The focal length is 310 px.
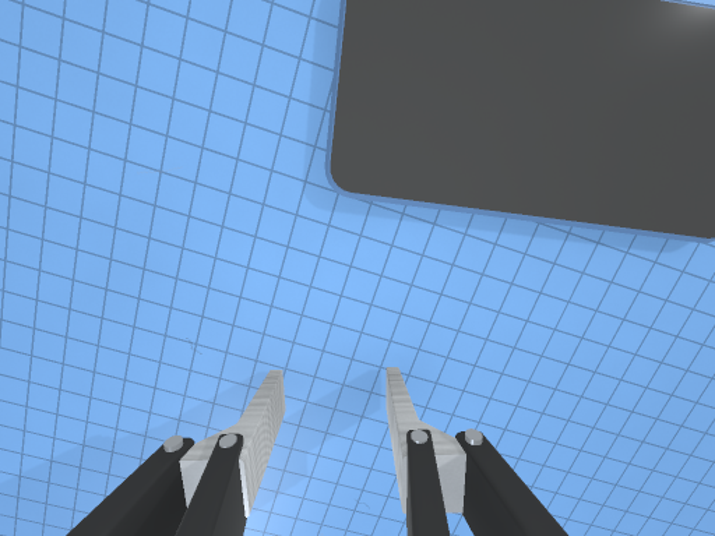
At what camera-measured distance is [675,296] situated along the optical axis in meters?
0.128

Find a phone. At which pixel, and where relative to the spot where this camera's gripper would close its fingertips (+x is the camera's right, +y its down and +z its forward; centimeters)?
(529, 110), offset (6.7, -10.3, -2.6)

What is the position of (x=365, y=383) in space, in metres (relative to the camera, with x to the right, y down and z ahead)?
(0.003, 0.050, 0.135)

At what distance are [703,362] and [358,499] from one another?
0.166 meters

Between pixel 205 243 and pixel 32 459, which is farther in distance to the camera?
pixel 32 459

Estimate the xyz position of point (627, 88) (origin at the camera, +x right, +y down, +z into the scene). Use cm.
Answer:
(8.9, -5.9, 10.2)

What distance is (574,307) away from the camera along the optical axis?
0.420 feet

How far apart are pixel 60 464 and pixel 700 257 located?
0.951 ft

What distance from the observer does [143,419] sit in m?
0.137

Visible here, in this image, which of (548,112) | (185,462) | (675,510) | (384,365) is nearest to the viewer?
(185,462)

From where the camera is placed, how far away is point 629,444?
144 mm

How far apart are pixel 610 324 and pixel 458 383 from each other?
6.8 centimetres

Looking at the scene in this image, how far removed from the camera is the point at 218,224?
0.388ft

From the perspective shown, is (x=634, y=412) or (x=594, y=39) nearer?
(x=594, y=39)

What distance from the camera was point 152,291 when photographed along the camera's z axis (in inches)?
4.88

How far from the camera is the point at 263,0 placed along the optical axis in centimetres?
10.2

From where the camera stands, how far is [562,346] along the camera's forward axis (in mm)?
132
